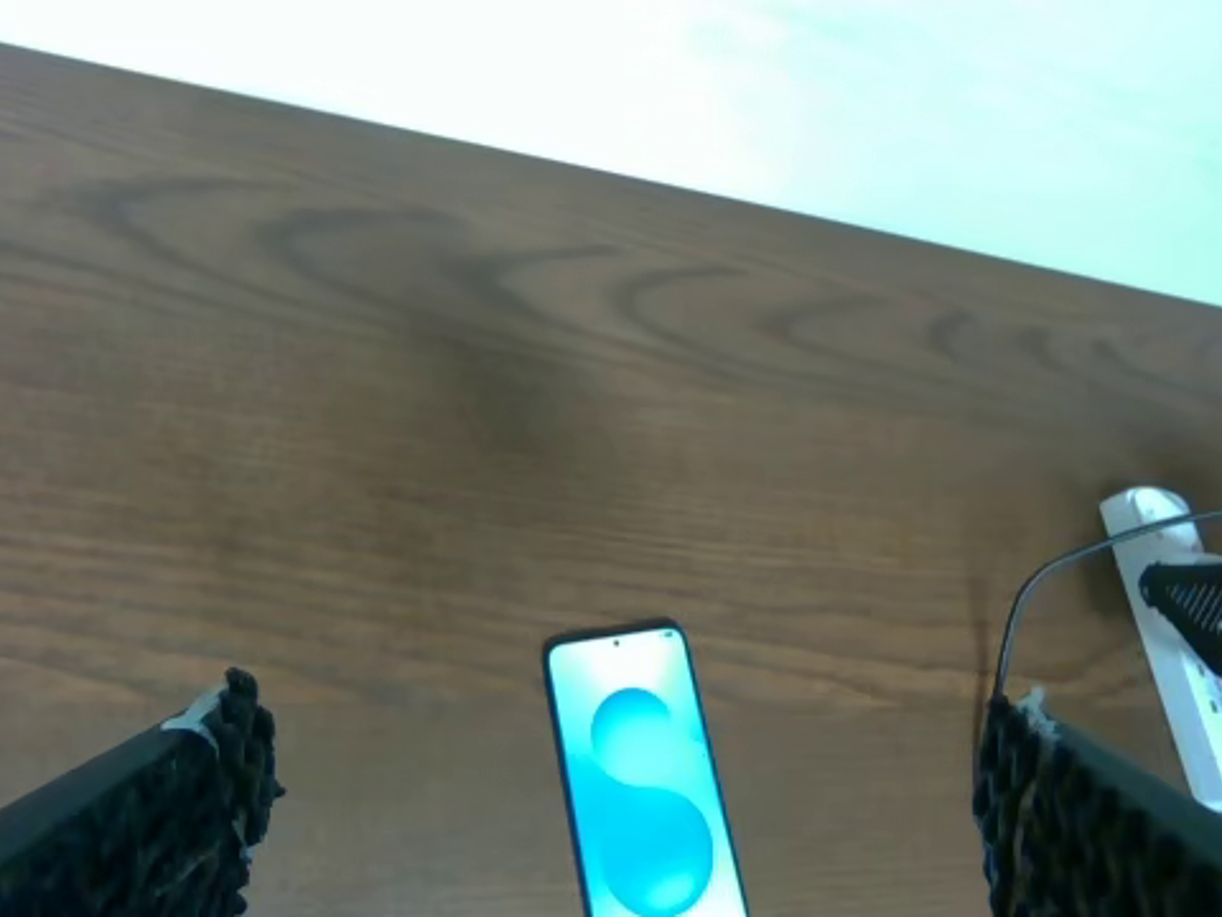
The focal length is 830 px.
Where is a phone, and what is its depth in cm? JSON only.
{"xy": [658, 864], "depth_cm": 37.9}
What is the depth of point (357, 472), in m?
0.418
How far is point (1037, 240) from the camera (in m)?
0.656
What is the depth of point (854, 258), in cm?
61.1
